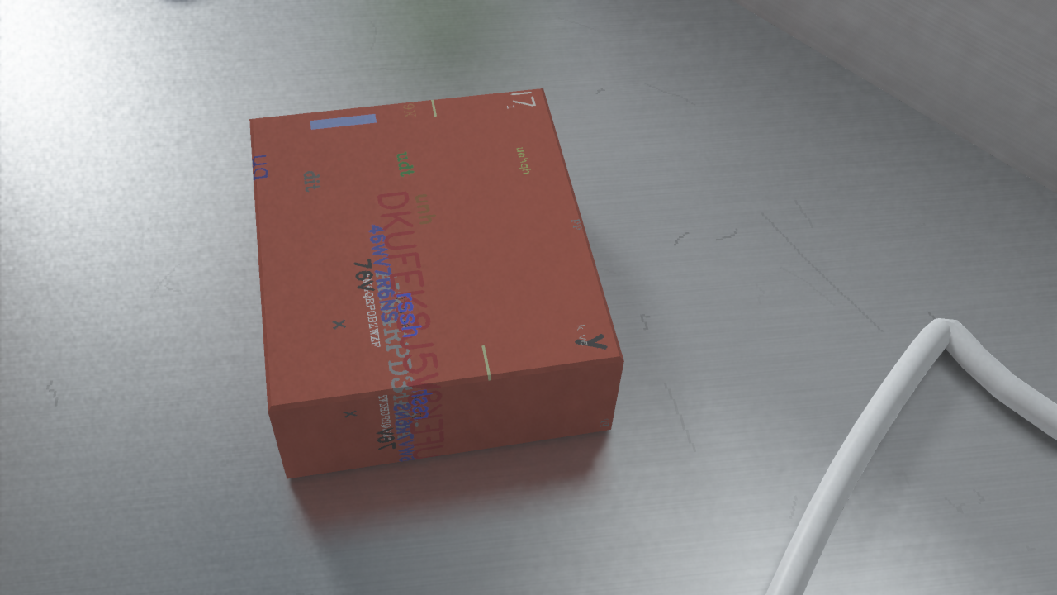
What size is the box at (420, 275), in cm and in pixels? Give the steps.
Real size ≈ 7.1 cm
Endpoints: (261, 300), (590, 250)
Apparent size = √((590 − 261)² + (300 − 250)²) = 333 px
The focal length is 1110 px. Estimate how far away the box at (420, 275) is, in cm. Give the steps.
Distance = focal length × real size / apparent size = 1110 × 7.1 / 333 = 23.7 cm
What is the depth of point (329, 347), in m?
0.223
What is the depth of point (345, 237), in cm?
24.1
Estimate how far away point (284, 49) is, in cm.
32.0
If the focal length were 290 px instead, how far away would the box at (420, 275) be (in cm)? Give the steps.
Distance = focal length × real size / apparent size = 290 × 7.1 / 333 = 6.2 cm
